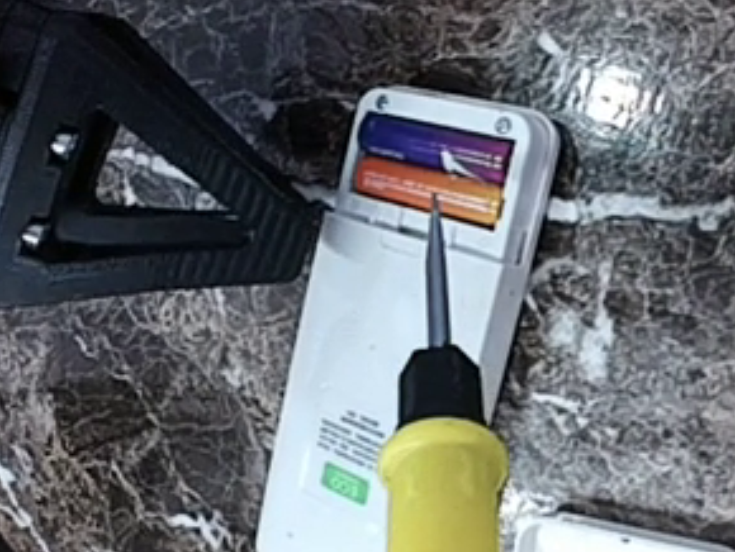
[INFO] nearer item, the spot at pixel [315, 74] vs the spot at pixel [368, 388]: spot at pixel [368, 388]
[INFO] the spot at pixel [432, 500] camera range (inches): 4
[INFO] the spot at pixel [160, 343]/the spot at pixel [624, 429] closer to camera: spot at pixel [624, 429]
